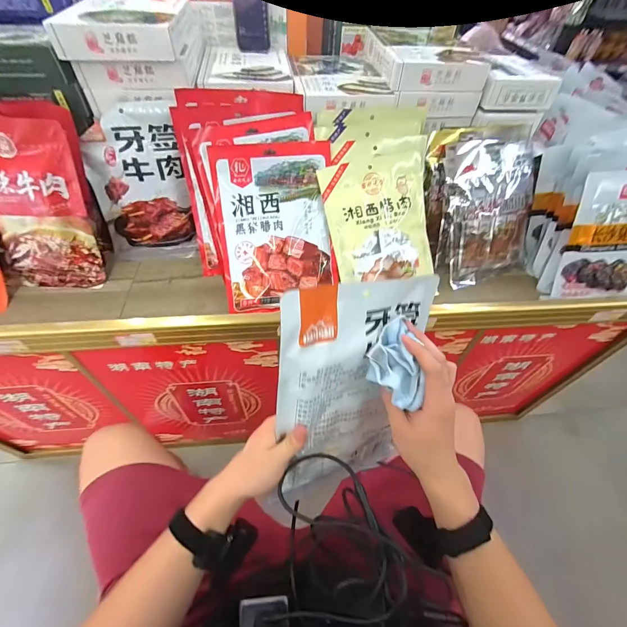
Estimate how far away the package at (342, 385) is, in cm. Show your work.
Endpoints: (361, 281), (359, 470)
True span: about 23.9 cm
Apparent span = sqrt((361 - 359)^2 + (470 - 281)^2) = 189 px
Focal length: about 320 px
Depth = focal length * true span / apparent span = 320 * 23.9 / 189 = 40.5 cm
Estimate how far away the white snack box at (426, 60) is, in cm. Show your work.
Endpoints: (363, 51), (484, 84)
True span: about 25.0 cm
Apparent span = sqrt((484 - 363)^2 + (84 - 51)^2) = 125 px
Depth = focal length * true span / apparent span = 320 * 25.0 / 125 = 64.0 cm
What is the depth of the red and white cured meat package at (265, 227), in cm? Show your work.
Endpoints: (274, 143), (274, 312)
True span: about 31.9 cm
Apparent span = 312 - 143 = 169 px
Depth = focal length * true span / apparent span = 320 * 31.9 / 169 = 60.4 cm
